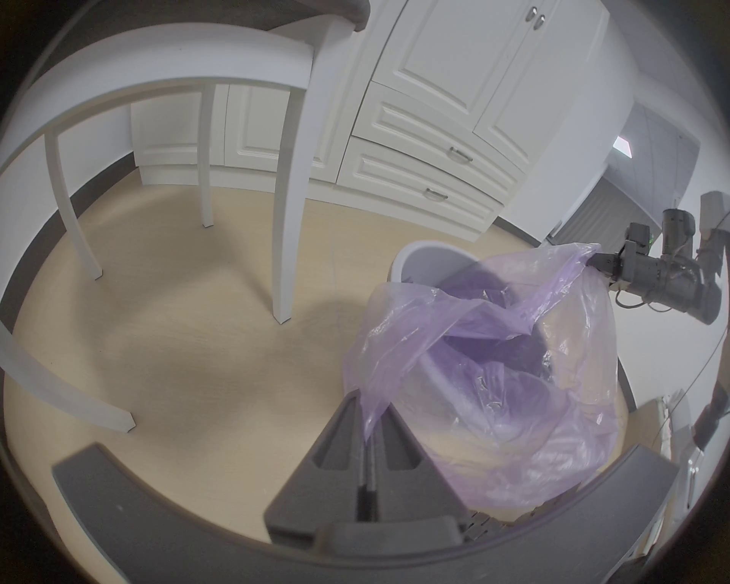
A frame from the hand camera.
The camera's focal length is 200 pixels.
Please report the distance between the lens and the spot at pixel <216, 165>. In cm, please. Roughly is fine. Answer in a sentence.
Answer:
The spot at pixel <216, 165> appears at a camera distance of 50cm.
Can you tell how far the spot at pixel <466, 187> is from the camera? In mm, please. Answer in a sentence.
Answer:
In this image, the depth of the spot at pixel <466, 187> is roughly 712mm.
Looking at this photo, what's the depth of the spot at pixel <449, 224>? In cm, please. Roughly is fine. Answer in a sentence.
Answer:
Looking through the camera, the spot at pixel <449, 224> is about 88cm away.
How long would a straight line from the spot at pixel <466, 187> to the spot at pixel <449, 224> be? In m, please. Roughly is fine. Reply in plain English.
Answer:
Straight-line distance, the spot at pixel <466, 187> to the spot at pixel <449, 224>: 0.20m.
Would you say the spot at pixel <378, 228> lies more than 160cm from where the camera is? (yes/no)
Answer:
no
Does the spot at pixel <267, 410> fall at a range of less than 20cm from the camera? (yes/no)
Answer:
no
